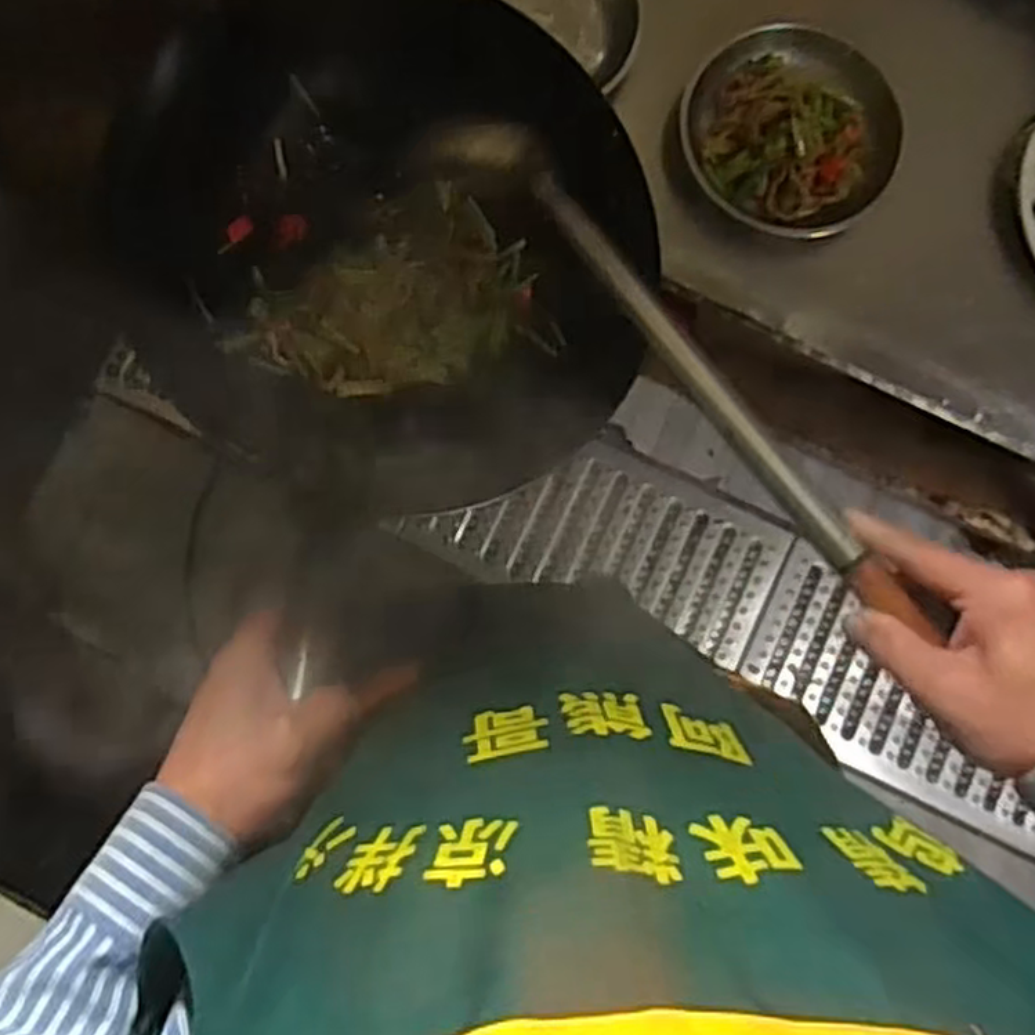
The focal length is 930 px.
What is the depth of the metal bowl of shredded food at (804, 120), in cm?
78.9
